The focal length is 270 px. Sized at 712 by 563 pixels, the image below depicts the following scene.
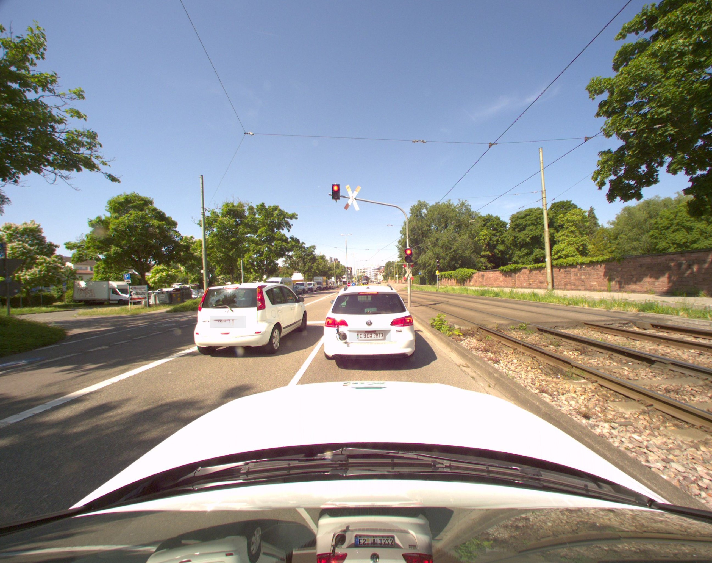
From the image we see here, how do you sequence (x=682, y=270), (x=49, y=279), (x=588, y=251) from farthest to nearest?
(x=588, y=251), (x=49, y=279), (x=682, y=270)

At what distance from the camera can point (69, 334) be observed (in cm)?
986

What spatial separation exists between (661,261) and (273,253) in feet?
114

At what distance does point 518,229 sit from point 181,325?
8616cm

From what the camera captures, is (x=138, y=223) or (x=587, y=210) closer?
(x=138, y=223)

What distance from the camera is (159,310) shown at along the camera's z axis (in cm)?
2061

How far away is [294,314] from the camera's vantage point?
7308 mm

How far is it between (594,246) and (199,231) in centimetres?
8141

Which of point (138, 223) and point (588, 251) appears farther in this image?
point (588, 251)

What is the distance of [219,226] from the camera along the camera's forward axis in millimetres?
24070

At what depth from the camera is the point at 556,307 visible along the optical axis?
11104 mm

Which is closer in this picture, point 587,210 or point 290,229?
point 290,229

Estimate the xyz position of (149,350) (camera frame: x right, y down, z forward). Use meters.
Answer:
(-5.17, 1.69, 6.49)

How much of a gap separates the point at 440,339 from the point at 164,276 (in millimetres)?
56249

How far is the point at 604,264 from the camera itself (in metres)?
16.2

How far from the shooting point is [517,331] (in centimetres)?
757

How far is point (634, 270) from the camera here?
1435 centimetres

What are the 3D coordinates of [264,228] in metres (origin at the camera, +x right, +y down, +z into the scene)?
(-11.61, -6.17, 32.16)

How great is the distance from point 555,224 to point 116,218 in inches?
3786

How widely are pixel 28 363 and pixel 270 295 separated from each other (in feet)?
18.0

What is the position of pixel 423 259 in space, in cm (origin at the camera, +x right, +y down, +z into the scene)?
(1217, -395, 5218)

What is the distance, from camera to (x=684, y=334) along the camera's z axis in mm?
6384

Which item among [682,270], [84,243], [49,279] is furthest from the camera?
[49,279]
